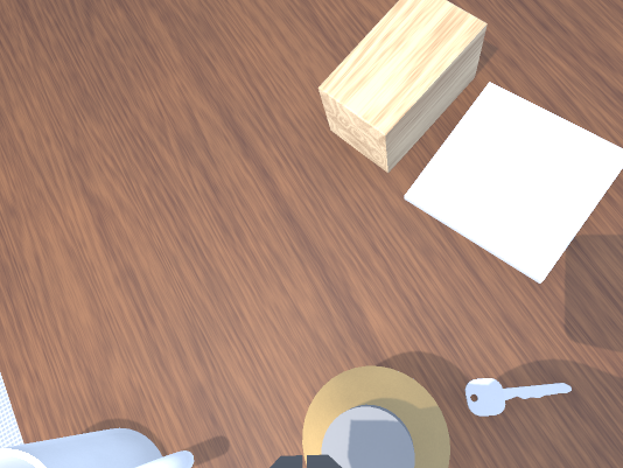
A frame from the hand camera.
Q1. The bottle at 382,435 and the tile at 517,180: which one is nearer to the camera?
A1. The bottle

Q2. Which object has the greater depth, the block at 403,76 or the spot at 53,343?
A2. The spot at 53,343

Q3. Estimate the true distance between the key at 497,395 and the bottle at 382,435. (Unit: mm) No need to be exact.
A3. Approx. 132 mm

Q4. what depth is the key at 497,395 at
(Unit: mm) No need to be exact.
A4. Approx. 263 mm

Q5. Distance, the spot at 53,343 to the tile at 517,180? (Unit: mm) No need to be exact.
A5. Approx. 313 mm

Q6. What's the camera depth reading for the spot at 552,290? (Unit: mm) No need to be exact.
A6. Approx. 276 mm

